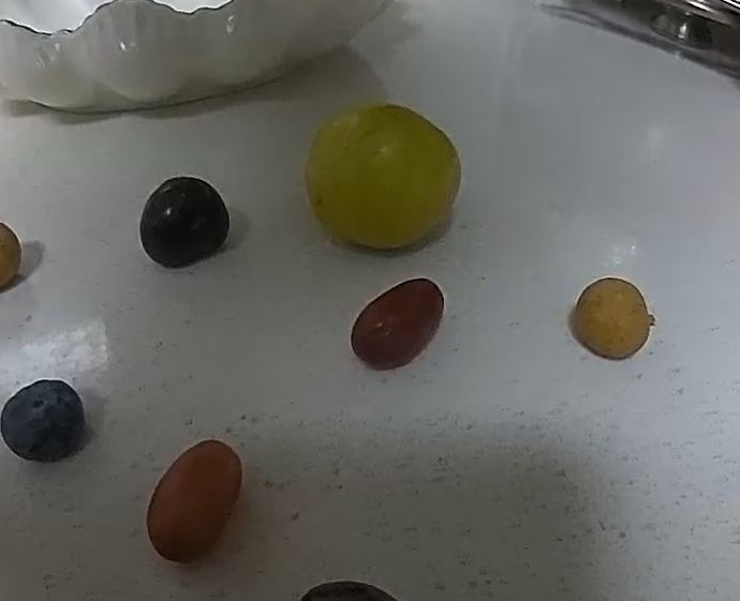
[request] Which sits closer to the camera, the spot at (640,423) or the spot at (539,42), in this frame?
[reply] The spot at (640,423).
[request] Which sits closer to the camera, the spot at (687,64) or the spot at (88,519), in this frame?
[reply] The spot at (88,519).
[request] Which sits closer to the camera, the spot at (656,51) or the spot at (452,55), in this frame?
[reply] The spot at (452,55).
